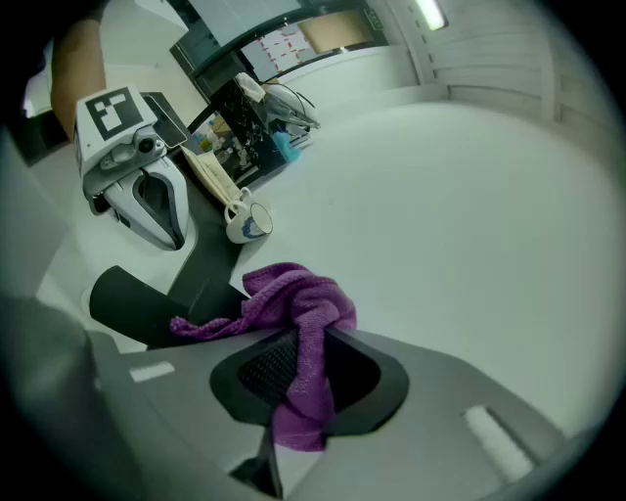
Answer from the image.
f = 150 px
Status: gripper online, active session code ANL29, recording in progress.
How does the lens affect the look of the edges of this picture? The wide fisheye lens bends the scene and leaves the corners dark.
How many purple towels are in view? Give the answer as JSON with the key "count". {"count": 1}
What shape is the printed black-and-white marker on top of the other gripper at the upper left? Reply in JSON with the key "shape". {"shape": "square"}
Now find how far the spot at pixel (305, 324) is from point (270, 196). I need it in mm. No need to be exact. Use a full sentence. The Euclidean distance from point (270, 196) to the spot at pixel (305, 324) measures 526mm.
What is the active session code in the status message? The active session code is ANL29.
